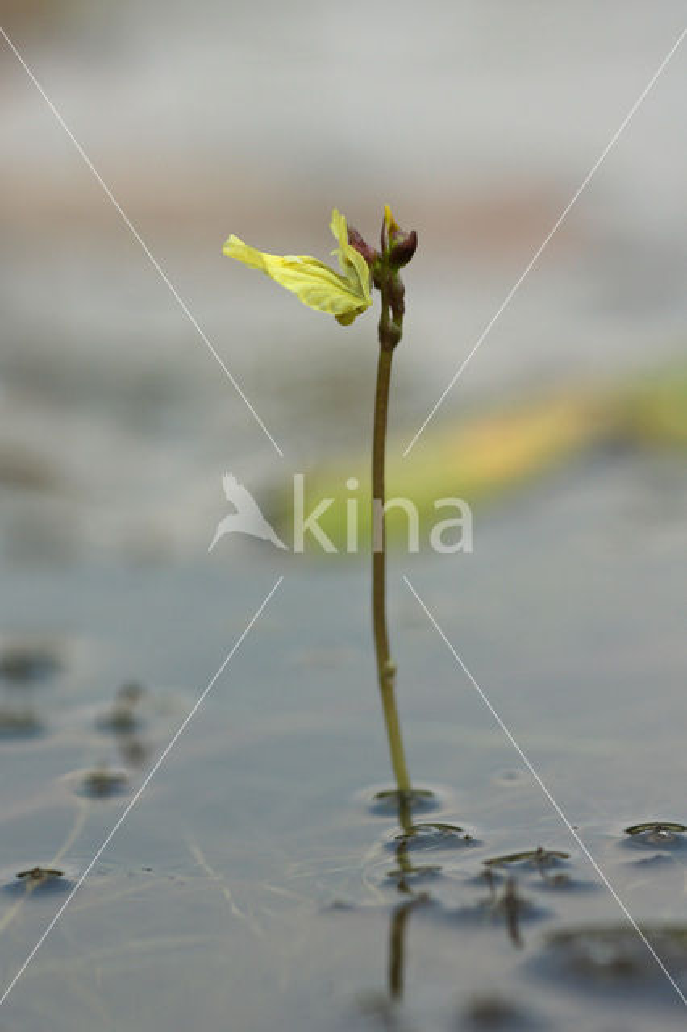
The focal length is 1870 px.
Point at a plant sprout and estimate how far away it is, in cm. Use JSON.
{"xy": [349, 307], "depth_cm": 17.0}
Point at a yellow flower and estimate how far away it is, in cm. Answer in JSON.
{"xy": [315, 274], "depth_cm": 17.3}
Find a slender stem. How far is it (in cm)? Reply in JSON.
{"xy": [383, 547], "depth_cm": 17.0}
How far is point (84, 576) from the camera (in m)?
0.257
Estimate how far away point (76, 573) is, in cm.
25.8
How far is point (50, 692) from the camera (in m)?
0.213
